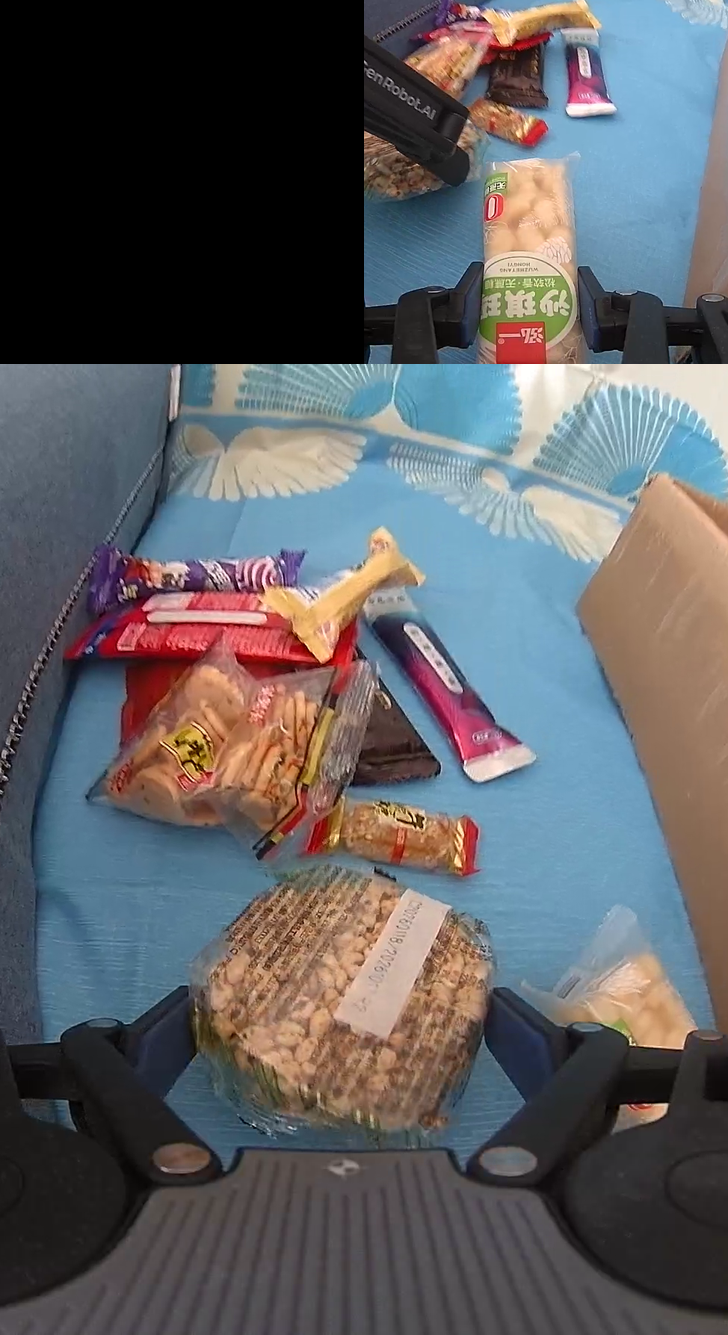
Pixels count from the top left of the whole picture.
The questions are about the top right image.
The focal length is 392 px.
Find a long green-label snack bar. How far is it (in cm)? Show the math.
Pixel: (530, 249)
Endpoints: (483, 270), (576, 268)
Size in the image = sqrt((576 - 483)^2 + (270 - 268)^2) = 93 px
True size: about 3.2 cm
Depth = focal length * true size / size in the image = 392 * 3.2 / 93 = 13.5 cm
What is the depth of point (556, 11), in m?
0.338
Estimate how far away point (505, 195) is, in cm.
15.5
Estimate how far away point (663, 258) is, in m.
0.215
